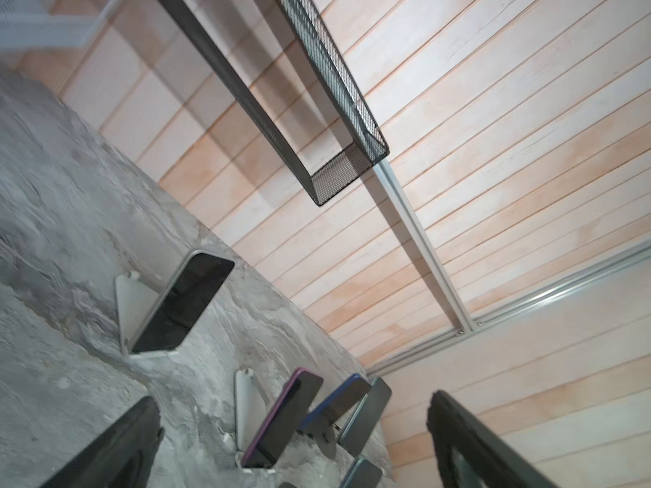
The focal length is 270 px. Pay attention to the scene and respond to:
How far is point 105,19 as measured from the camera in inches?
15.01

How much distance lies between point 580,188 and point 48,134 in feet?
3.515

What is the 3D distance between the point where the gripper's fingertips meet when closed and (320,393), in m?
0.627

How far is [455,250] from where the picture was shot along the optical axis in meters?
0.784

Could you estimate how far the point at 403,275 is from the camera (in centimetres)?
80.6

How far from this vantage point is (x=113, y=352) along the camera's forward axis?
29.3 cm

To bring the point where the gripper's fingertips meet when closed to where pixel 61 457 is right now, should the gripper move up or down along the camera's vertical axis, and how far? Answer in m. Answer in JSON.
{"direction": "down", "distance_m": 0.126}

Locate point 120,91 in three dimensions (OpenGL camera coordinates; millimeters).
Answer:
(-347, 241, -429)

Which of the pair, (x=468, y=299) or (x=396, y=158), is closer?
(x=396, y=158)

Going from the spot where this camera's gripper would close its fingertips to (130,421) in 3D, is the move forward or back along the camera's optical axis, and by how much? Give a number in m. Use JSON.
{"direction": "back", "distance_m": 0.020}

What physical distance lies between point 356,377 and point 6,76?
0.694 m

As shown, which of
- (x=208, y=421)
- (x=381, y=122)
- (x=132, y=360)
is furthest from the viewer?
(x=381, y=122)

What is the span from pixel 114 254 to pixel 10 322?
142mm

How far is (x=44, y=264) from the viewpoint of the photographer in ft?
0.905

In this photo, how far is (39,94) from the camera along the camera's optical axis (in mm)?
383

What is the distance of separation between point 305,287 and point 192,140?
1.445 feet

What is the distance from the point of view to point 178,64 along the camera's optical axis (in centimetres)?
43.2

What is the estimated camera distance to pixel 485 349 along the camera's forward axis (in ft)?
2.985

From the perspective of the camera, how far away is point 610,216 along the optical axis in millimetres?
798

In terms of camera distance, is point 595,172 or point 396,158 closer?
point 396,158

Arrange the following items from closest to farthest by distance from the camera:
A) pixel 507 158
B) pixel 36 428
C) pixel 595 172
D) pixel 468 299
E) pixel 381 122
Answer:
pixel 36 428
pixel 381 122
pixel 507 158
pixel 595 172
pixel 468 299

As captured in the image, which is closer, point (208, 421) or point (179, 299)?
point (179, 299)

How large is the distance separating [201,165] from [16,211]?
291 millimetres

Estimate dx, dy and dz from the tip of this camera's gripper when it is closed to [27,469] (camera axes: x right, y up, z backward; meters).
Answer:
(-0.234, -0.121, -0.100)

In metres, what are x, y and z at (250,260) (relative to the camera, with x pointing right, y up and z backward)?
(-0.192, -0.040, -0.669)

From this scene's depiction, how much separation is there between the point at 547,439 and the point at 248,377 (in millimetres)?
766

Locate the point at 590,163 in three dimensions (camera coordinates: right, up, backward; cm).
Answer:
(58.8, 16.8, -70.0)
